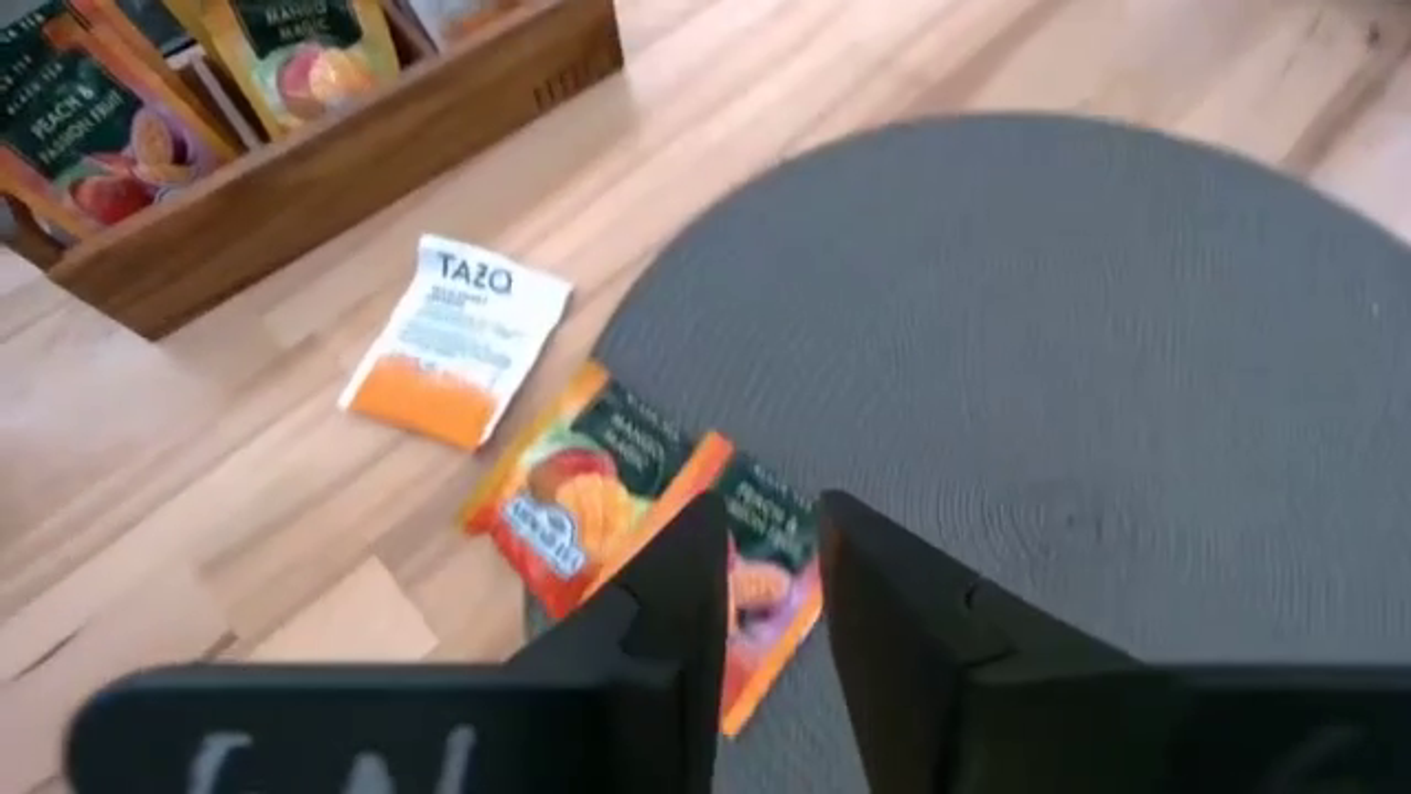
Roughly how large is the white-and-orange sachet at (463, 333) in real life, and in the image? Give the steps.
True size ~ 7.9 cm
Opposite edges: (414, 430), (502, 257)
Size in pixels = sqrt((502 - 414)**2 + (430 - 257)**2) = 194 px
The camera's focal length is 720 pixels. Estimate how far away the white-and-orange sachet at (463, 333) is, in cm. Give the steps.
Depth = focal length * true size / size in pixels = 720 * 7.9 / 194 = 29.3 cm
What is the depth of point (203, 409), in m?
0.278
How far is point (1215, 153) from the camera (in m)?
0.309
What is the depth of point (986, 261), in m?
0.291
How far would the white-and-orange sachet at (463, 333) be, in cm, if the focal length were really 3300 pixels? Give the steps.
Depth = focal length * true size / size in pixels = 3300 * 7.9 / 194 = 134.4 cm
